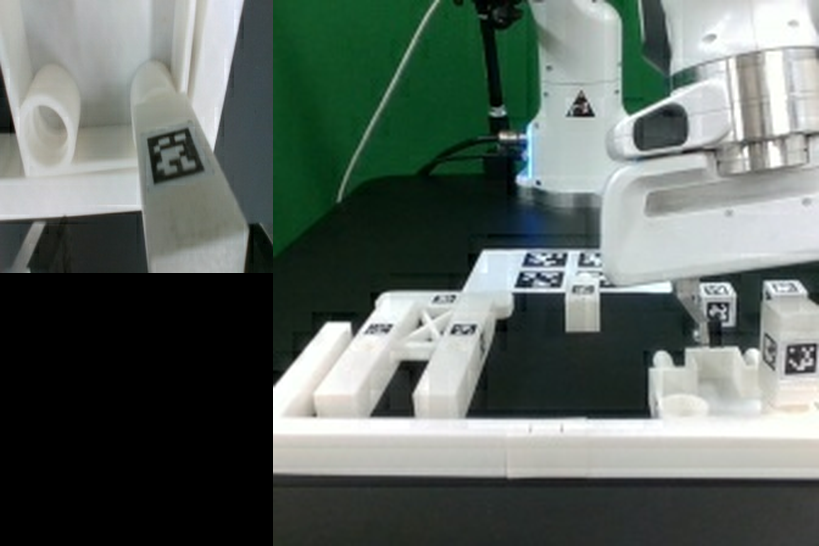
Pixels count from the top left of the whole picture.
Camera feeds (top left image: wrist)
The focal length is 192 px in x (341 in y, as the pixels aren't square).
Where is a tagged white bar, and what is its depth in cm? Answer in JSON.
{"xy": [177, 159], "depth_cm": 8.1}
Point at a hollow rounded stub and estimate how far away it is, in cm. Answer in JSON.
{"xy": [49, 122], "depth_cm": 13.5}
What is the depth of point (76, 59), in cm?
13.0
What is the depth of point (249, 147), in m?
0.173
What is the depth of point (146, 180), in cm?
7.7
